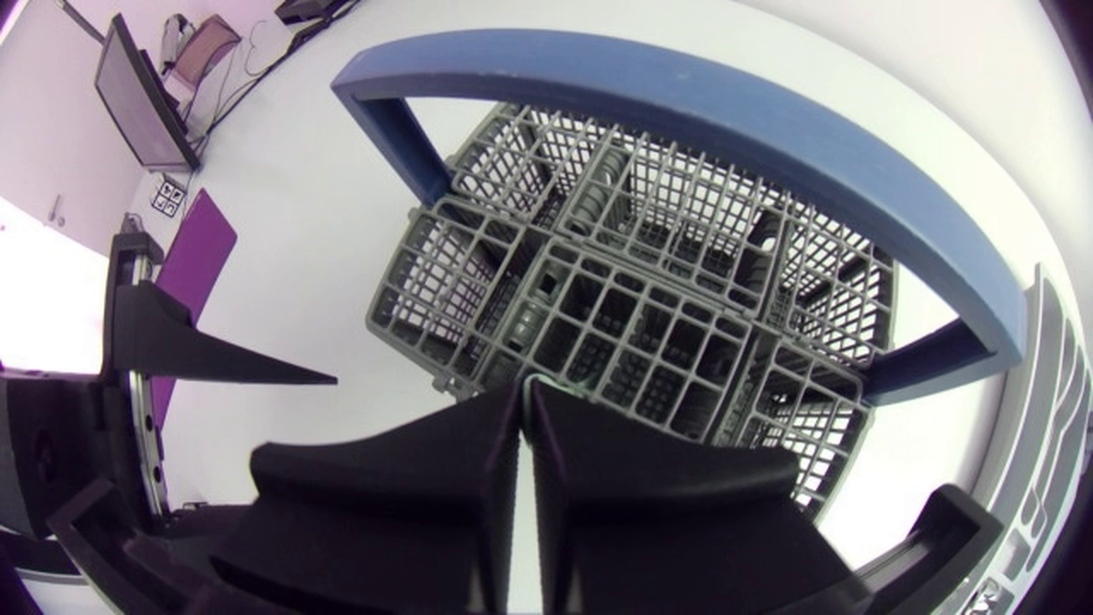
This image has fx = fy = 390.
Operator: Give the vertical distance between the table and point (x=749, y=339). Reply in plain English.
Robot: Its height is 0.122 m.
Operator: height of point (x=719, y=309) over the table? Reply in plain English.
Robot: It's 0.126 m up.
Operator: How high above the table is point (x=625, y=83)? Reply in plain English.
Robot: It's 0.218 m up.
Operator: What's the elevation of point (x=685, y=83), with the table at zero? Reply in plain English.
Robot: Its height is 0.219 m.
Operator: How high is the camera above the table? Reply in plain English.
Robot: The camera is at 0.263 m.
